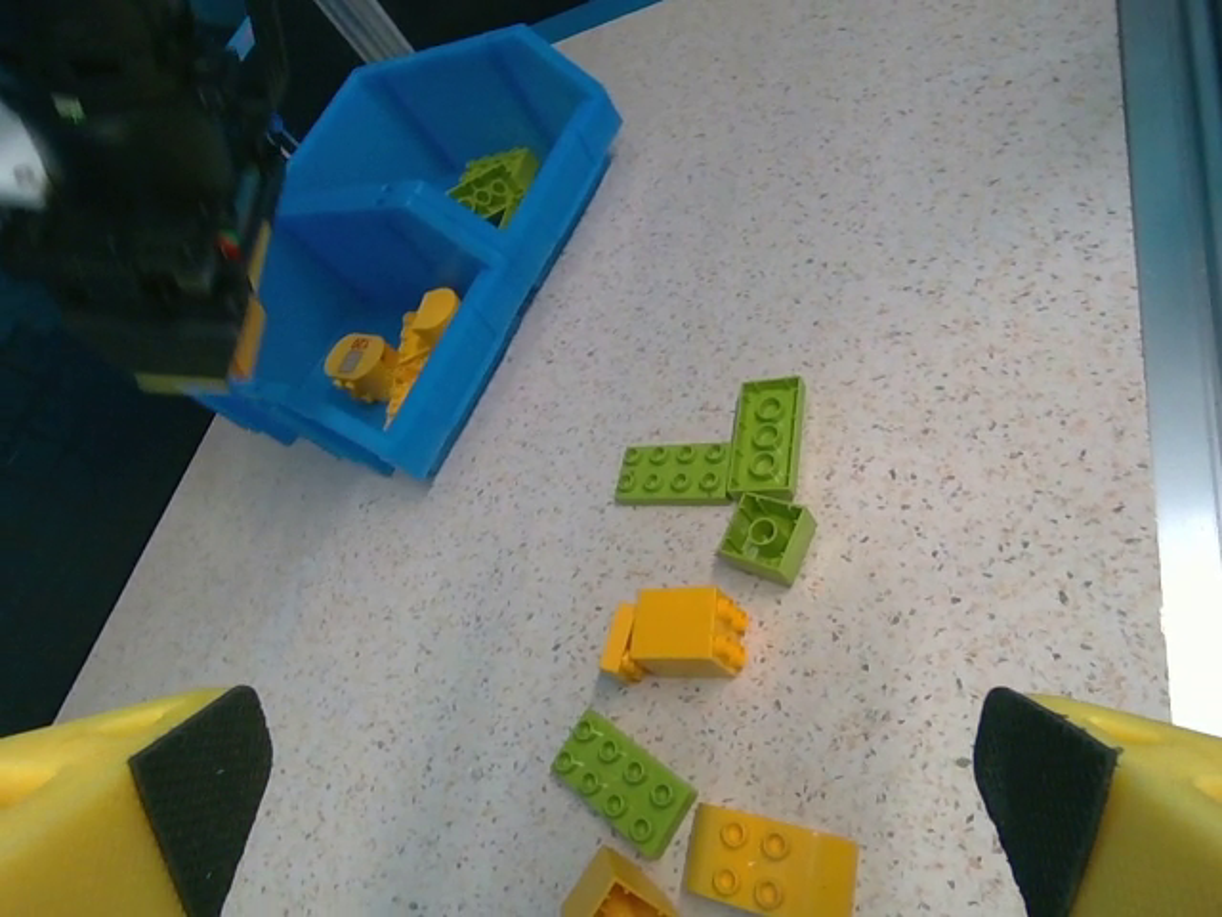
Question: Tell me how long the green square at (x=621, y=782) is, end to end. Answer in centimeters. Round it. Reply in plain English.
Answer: In real life, the green square at (x=621, y=782) is about 6 centimeters long.

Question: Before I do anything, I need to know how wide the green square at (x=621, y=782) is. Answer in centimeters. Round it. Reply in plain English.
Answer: Width-wise, the green square at (x=621, y=782) comes in at 3 centimeters.

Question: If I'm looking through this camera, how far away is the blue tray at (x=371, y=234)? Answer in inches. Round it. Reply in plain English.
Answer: The blue tray at (x=371, y=234) has a depth from the camera of 20 inches.

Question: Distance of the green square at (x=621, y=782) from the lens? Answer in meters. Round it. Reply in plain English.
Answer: The green square at (x=621, y=782) lies at roughly 0.32 meters from the camera.

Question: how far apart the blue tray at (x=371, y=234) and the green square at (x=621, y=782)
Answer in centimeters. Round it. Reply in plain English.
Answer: A string stretched from the blue tray at (x=371, y=234) to the green square at (x=621, y=782) would measure 39 centimeters.

